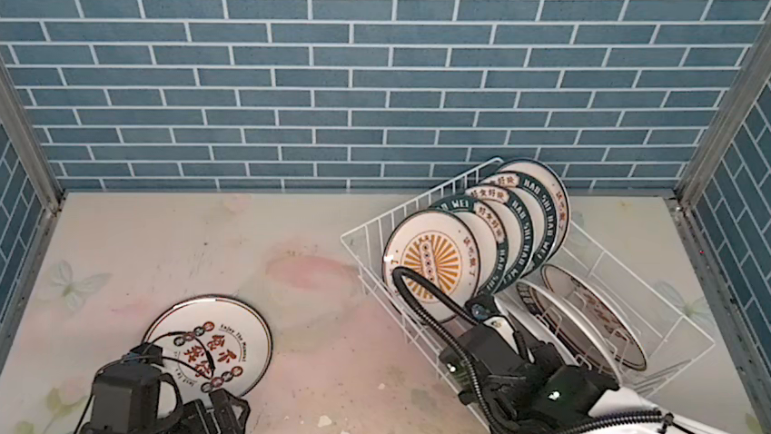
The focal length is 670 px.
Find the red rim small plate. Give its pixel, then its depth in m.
(559, 193), 1.029 m
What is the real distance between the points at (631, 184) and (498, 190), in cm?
37.3
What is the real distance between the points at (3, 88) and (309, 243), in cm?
54.8
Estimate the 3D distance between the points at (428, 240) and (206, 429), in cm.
46.9
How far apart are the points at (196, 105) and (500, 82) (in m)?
0.51
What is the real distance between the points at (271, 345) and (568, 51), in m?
0.65
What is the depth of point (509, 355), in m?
0.65
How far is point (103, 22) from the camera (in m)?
1.01
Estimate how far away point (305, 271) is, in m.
1.13
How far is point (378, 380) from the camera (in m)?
0.99
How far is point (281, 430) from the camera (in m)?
0.94
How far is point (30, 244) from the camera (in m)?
1.21
